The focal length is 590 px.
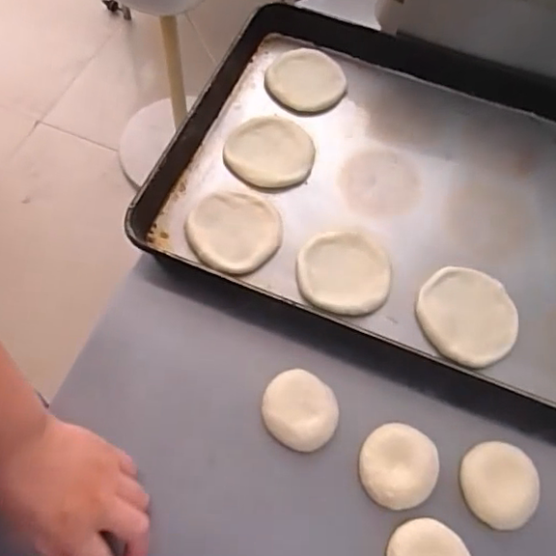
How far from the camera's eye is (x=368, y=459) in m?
0.546

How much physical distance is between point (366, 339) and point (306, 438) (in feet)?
0.345

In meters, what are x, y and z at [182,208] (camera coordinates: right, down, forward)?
(-0.107, -0.080, 0.661)

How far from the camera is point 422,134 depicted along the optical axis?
2.421 feet

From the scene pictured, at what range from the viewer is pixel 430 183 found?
696 millimetres

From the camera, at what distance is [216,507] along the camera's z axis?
543 millimetres

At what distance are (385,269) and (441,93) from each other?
0.947ft

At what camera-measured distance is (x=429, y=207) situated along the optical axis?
680 mm

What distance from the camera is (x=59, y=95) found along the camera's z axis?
5.335 ft

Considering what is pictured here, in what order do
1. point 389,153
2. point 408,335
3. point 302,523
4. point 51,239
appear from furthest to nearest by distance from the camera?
1. point 51,239
2. point 389,153
3. point 408,335
4. point 302,523

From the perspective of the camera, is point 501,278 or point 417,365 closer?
point 417,365

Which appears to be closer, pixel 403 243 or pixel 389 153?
pixel 403 243

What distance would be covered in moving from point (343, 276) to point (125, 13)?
1516 mm

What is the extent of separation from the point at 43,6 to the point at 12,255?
824 millimetres

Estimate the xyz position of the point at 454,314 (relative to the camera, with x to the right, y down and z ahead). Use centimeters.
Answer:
(18.1, 3.5, 61.8)

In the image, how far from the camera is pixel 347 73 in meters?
0.773

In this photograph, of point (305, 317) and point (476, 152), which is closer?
point (305, 317)

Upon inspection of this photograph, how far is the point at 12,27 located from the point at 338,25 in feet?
4.456

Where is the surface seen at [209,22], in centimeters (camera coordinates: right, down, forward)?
(-23.3, -88.1, 194.5)

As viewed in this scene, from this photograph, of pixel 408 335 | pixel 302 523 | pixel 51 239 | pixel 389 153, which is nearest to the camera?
pixel 302 523

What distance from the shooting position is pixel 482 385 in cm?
56.3

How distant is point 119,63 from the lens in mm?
1794

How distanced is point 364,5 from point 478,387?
903mm
